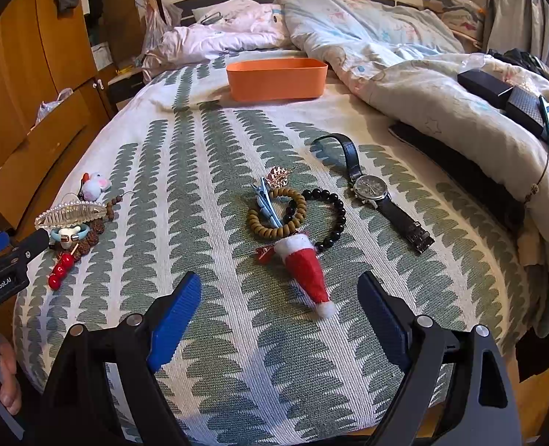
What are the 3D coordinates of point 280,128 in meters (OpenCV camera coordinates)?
(0.008, -0.136, 0.309)

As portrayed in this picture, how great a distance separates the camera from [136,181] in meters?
0.293

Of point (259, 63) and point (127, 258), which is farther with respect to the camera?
point (259, 63)

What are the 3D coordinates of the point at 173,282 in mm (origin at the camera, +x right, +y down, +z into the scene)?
(-92, 55, 190)

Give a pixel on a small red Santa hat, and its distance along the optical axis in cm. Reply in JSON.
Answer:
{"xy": [305, 268], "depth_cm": 16.4}

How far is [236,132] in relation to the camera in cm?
31.3

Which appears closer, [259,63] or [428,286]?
[428,286]

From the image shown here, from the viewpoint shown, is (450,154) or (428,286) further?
(450,154)

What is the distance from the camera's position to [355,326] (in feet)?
0.493

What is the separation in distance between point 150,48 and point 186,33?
46.2 cm

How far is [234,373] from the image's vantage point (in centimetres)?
13.9

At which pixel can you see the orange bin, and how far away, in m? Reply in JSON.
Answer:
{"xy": [277, 78], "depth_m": 0.346}

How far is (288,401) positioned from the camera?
0.126 meters

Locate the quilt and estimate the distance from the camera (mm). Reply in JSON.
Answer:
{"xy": [429, 87], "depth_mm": 233}

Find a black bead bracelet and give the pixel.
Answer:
[327, 213]

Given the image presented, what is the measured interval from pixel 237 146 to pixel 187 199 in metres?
0.095

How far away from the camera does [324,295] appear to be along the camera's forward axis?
0.155 meters

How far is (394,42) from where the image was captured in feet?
2.581

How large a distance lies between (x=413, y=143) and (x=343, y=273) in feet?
0.879

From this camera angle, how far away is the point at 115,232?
0.778ft

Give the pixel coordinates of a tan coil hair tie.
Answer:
(277, 213)

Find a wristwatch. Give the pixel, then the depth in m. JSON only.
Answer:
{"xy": [372, 187], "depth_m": 0.222}

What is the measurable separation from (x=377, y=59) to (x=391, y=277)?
0.478 metres
